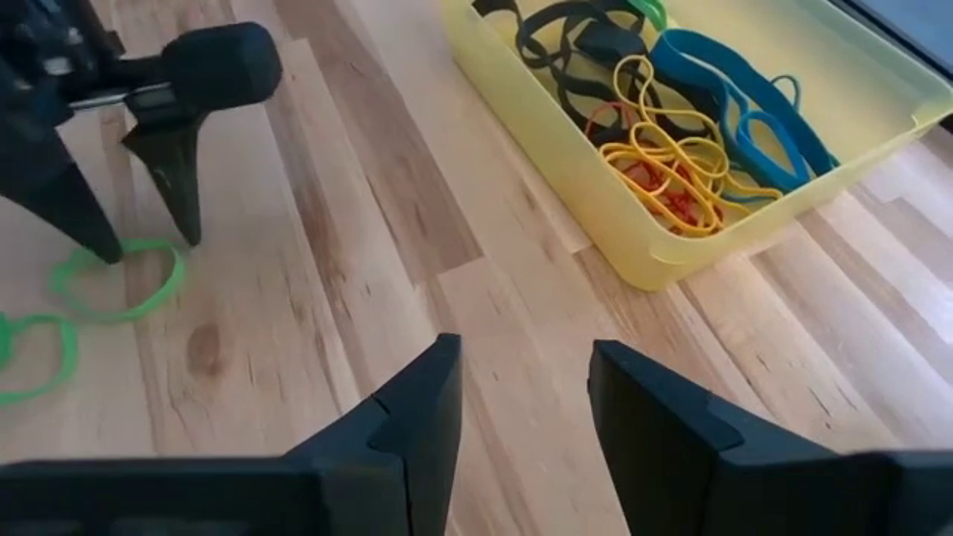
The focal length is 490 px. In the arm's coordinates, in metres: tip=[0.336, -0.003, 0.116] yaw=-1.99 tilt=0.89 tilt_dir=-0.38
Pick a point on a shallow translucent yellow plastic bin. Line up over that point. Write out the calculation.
Shallow translucent yellow plastic bin: at (874, 99)
Going straight down, the gripper lands at: (523, 455)
Gap right in the image ≈ 0.203 m
Gap up in the image ≈ 0.183 m
Image right, in the arm's axes = (cos(yaw), sin(yaw)) = (cos(-1.99), sin(-1.99)) = (-0.407, -0.913)
Image up, in the arm's axes = (-sin(yaw), cos(yaw)) = (0.913, -0.407)
Move = gap right × image right + gap up × image up = 0.203 × (-0.407, -0.913) + 0.183 × (0.913, -0.407) = (0.084, -0.260) m
New position = tip + move = (0.336, -0.003) + (0.084, -0.260) = (0.420, -0.263) m
Distance to move = √(0.084² + (-0.260)²) = 0.273 m
Already lined up (within 0.02 m)? 0.273 ≥ 0.02, so no
